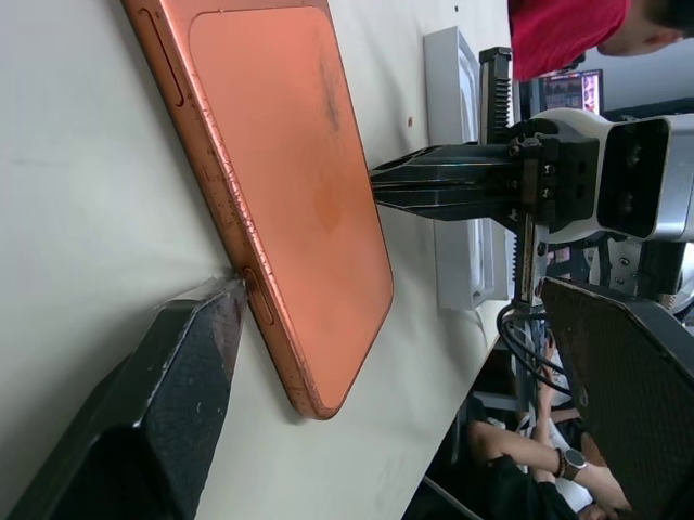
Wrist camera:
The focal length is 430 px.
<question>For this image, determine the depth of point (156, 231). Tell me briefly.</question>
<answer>I'd estimate 8.6 centimetres.</answer>
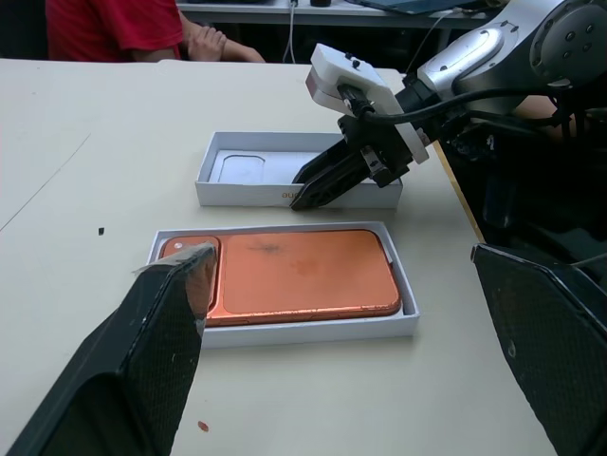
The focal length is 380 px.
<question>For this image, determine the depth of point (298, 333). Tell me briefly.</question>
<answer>I'd estimate 23.0 centimetres.</answer>
